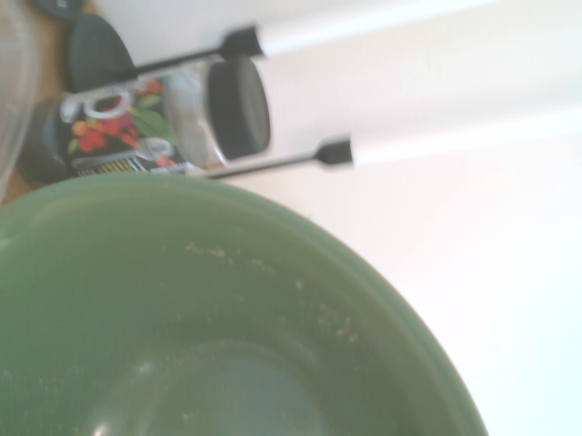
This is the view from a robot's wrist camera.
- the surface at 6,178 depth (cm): 34.2
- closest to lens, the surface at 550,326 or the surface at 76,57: surface at 76,57
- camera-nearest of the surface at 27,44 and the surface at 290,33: surface at 27,44
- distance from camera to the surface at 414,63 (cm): 54.1
